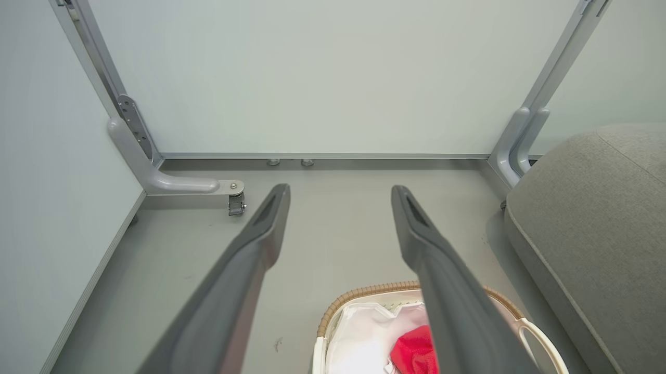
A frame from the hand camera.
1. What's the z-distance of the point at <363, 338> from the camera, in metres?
0.370 m.
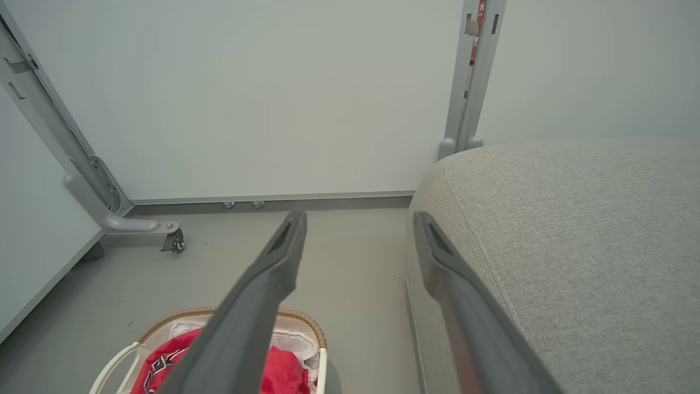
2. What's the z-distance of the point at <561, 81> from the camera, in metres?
0.572 m.
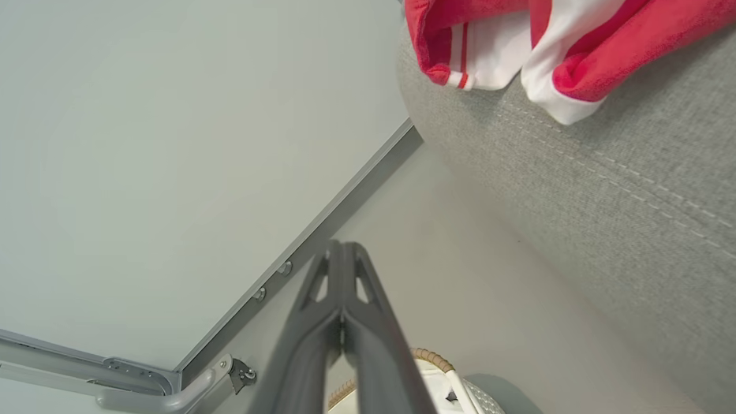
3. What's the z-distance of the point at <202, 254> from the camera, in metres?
0.734 m.
